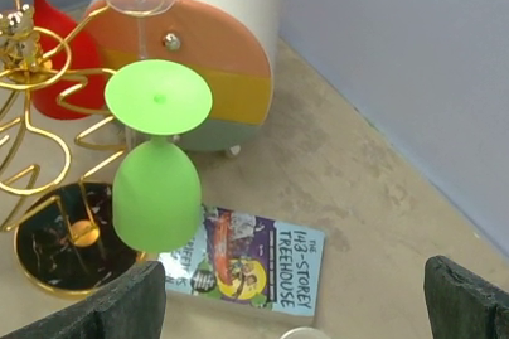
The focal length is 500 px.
> 0.1 m of clearance, enough for the disc near (156, 97)?
Yes
> need distance the disc near (156, 97) to the book near (252, 262)
No need to be exact. Answer in a sentence.
My estimate is 0.30 m.
> distance camera the book
No need to be exact. Answer in a sentence.
I'd estimate 0.62 m.
